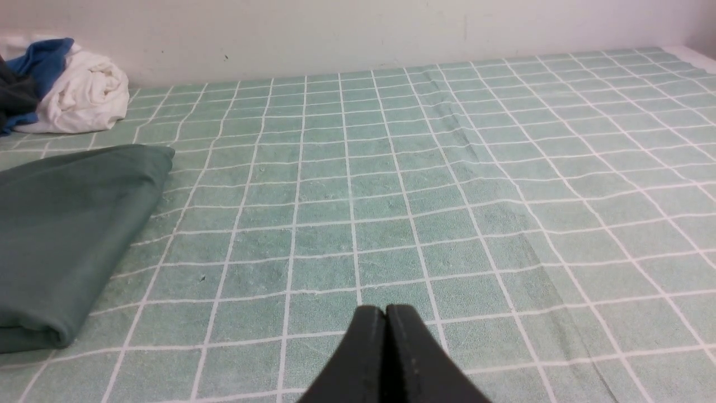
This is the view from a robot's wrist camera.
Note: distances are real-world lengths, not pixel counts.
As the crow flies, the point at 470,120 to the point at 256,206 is 10.5 inches.
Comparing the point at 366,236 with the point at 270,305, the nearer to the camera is the point at 270,305.
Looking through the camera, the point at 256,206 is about 17.6 inches away.
